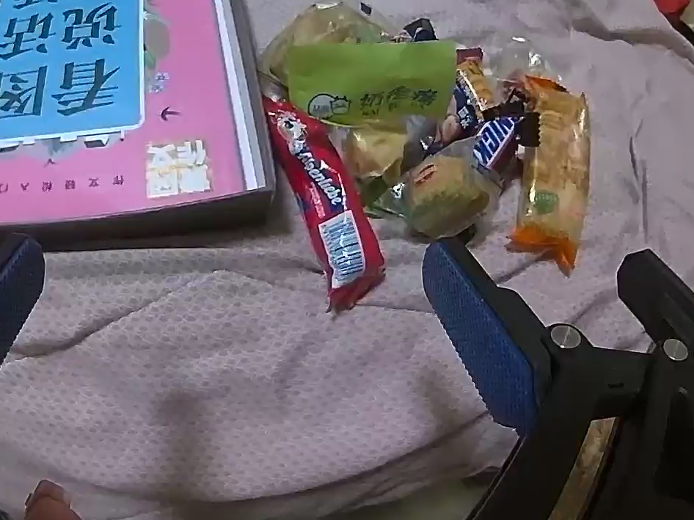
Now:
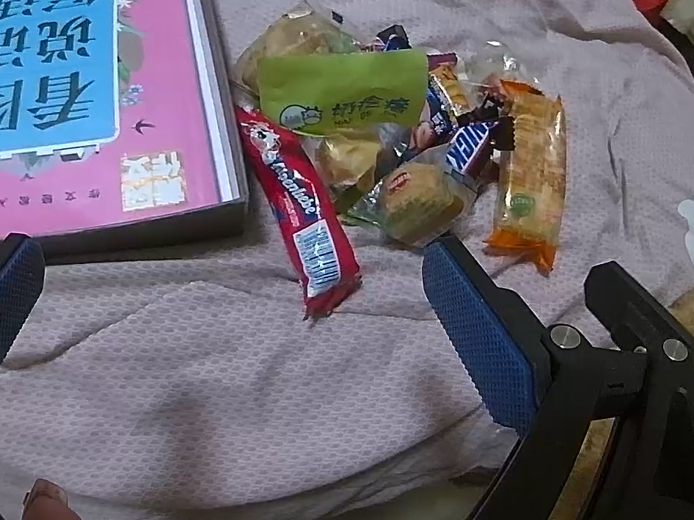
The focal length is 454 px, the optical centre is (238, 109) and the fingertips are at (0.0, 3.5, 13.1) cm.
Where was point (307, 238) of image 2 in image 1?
[332, 229]
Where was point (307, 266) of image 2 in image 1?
[332, 257]
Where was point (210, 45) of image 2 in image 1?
[237, 34]
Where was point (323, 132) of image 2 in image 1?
[351, 122]
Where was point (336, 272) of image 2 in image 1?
[361, 264]
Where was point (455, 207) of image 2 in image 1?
[481, 201]
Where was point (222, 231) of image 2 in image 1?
[247, 220]
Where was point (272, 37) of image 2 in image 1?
[300, 26]
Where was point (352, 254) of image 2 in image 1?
[377, 246]
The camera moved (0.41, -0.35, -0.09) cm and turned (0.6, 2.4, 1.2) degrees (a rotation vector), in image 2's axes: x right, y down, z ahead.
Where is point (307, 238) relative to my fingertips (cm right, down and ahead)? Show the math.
Same point in image 1: (332, 229)
Lens distortion: small
Corrected for the turn = (332, 229) rotated by (-0.6, -2.4, -1.2) degrees = (315, 231)
Disparity in x = 315 − 307 = 8 px, too small to triangulate
Depth ≈ 19.5 cm
Right of the camera ≈ 3.1 cm
Down from the camera ≈ 5.8 cm
Offset = (right, down, depth) − fingertips = (3.1, 5.8, 19.5) − (0.0, 3.5, 13.1) = (3.1, 2.3, 6.4) cm
Between the fingers? no
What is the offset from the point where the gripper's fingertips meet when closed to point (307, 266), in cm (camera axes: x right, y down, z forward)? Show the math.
Same point in image 1: (332, 257)
Lens distortion: small
Corrected for the turn = (332, 257) rotated by (-0.6, -2.4, -1.2) degrees = (316, 259)
Disparity in x = 316 − 307 = 9 px, too small to triangulate
Depth ≈ 18.8 cm
Right of the camera ≈ 3.0 cm
Down from the camera ≈ 6.8 cm
Offset = (right, down, depth) − fingertips = (3.0, 6.8, 18.8) − (0.0, 3.5, 13.1) = (3.0, 3.3, 5.7) cm
Between the fingers? no
